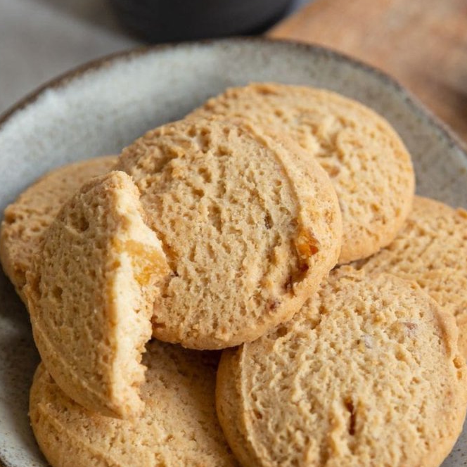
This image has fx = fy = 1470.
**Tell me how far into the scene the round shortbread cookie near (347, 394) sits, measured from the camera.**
0.364 m.

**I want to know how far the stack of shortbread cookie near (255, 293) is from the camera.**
0.364 m.

